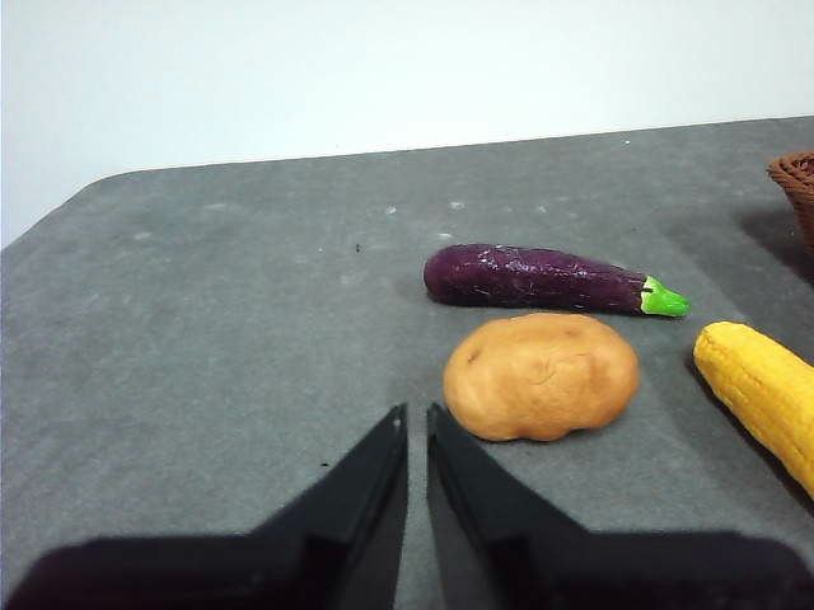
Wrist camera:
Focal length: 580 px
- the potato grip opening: 62 millimeters.
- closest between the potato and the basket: The potato.
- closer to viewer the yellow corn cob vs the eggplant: The yellow corn cob.
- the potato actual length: 92 millimeters.
